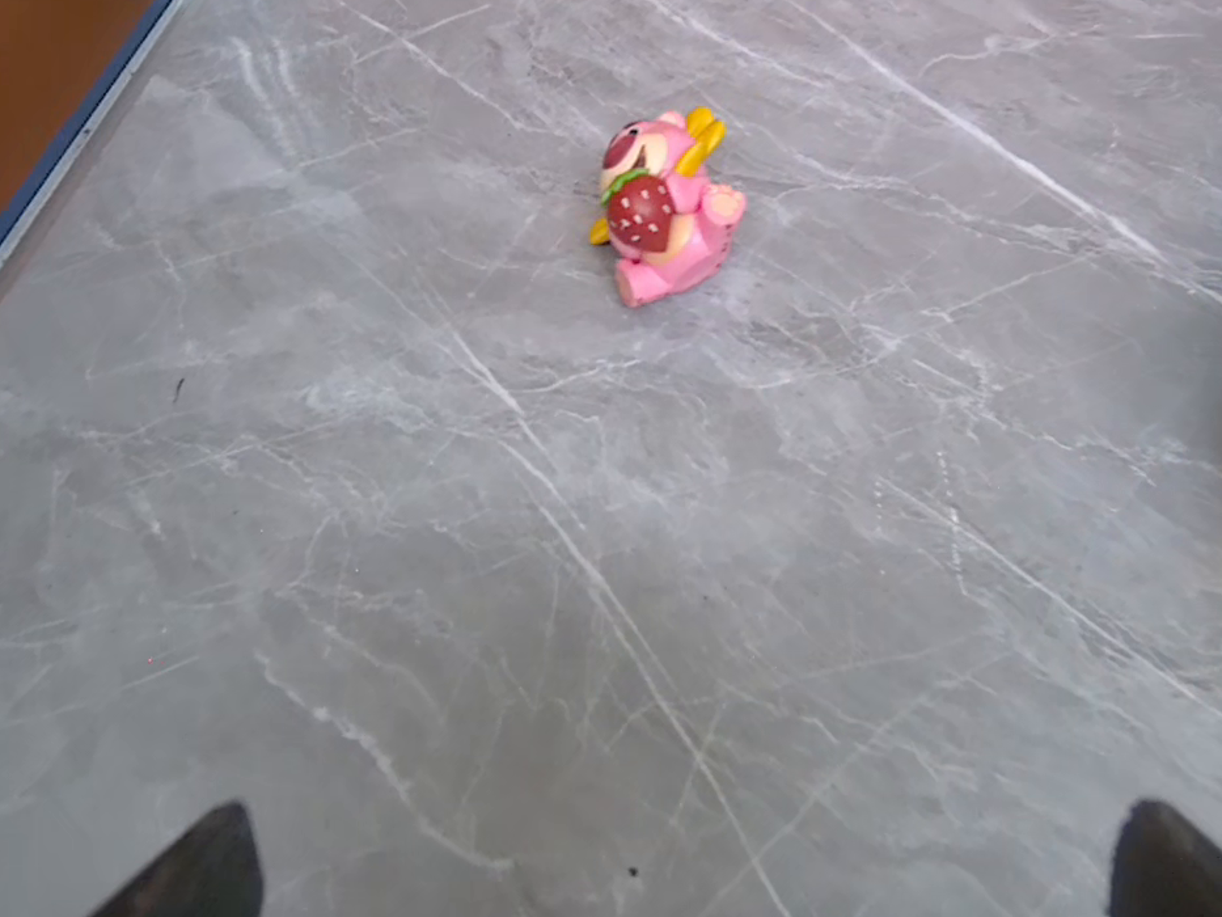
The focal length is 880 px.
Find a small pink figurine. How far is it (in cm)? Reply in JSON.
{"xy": [673, 212], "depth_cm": 26.6}
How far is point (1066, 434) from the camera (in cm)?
25.7
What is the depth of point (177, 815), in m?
0.207
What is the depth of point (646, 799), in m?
0.205
